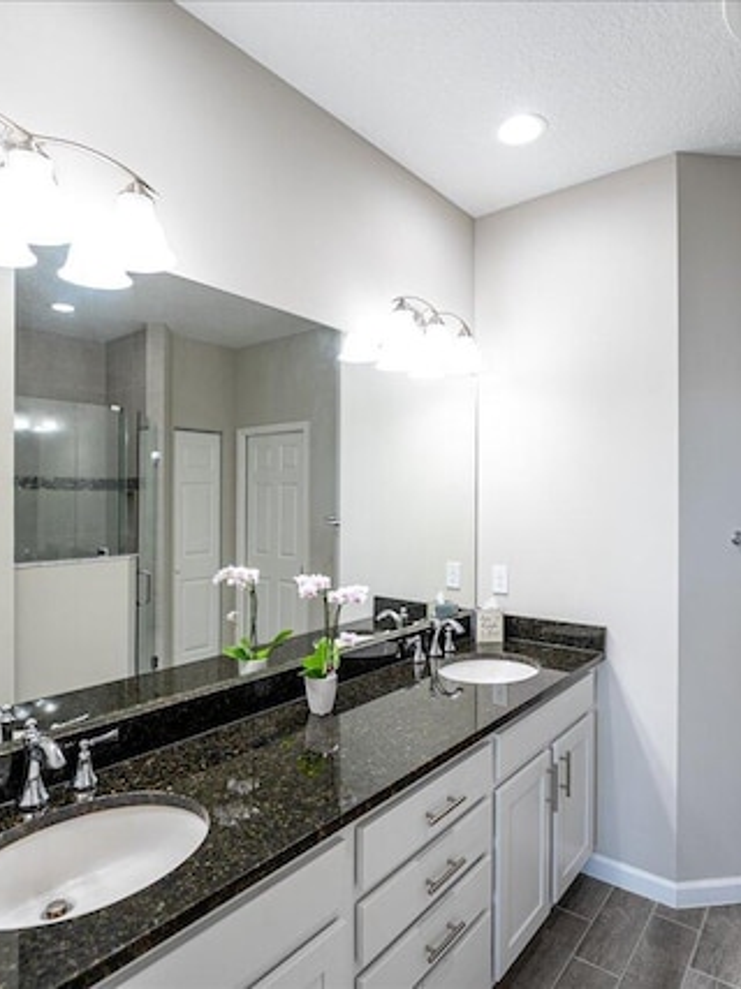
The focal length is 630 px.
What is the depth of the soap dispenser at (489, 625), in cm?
263.9
